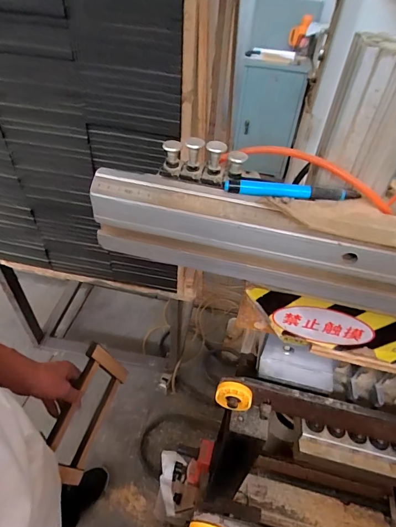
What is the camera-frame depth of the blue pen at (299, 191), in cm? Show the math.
Edge pixels: (223, 185), (358, 198)
Physical size across the view ≈ 12.6 cm
Size in the image = √((358 - 223)² + (198 - 185)²) = 136 px
Focal length ≈ 340 px
Distance from the camera = focal length × physical size / size in the image = 340 × 12.6 / 136 = 31.5 cm
